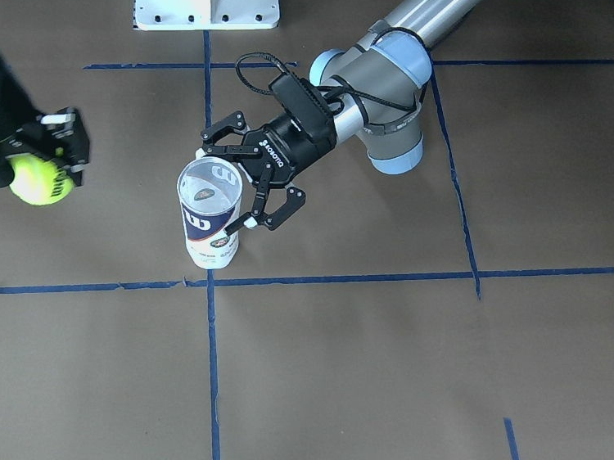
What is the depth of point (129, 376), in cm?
77.9
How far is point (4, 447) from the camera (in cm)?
73.2
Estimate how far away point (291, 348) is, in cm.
80.0
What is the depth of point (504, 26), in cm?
106.6
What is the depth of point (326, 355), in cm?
80.0
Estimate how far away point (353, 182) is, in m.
0.917
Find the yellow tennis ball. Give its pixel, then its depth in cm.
(37, 181), 56.9 cm
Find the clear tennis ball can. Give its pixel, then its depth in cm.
(210, 188), 75.6 cm
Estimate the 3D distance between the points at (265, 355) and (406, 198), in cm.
34.1
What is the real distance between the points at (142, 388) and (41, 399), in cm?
13.5
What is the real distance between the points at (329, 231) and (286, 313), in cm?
15.0
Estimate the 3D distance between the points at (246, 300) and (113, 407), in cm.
23.1
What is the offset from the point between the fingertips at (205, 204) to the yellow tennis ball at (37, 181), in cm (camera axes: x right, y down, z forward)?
-15.9, -2.1, -12.2
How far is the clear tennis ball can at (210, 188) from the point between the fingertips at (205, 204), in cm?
6.8
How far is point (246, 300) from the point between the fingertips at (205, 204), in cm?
19.6
